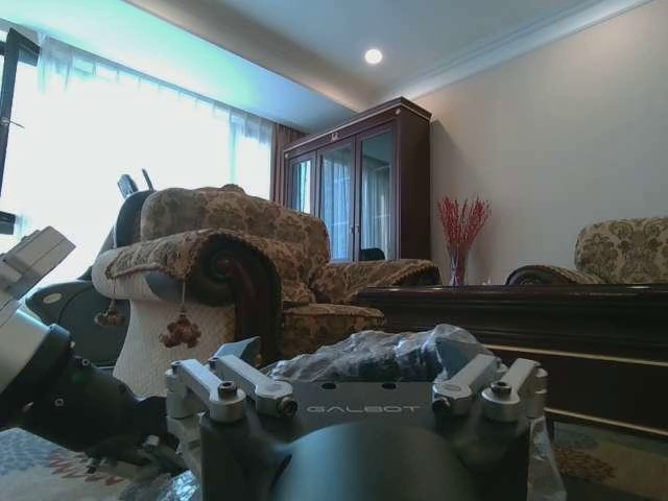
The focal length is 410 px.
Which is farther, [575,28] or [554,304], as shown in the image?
[575,28]

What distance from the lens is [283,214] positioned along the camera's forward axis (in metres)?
2.100

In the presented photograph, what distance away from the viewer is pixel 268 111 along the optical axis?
4.074m

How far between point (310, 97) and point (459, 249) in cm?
195.2

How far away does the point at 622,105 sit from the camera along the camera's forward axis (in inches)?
97.73

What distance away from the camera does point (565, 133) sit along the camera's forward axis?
2.706 m

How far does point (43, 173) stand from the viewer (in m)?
2.972

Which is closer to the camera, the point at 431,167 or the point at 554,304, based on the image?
the point at 554,304

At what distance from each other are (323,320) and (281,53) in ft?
9.212

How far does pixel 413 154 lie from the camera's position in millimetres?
3329

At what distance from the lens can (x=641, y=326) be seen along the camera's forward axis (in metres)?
0.566

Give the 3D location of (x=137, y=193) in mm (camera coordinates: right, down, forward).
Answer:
(-850, -268, 1803)

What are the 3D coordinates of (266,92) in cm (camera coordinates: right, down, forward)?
(-56.5, -146.9, 369.6)

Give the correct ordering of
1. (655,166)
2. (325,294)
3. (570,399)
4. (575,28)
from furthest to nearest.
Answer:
(575,28) > (655,166) > (325,294) > (570,399)

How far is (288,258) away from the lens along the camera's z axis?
1.914 meters

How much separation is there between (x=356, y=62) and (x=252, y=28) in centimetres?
92.7

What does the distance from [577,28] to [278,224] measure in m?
2.461
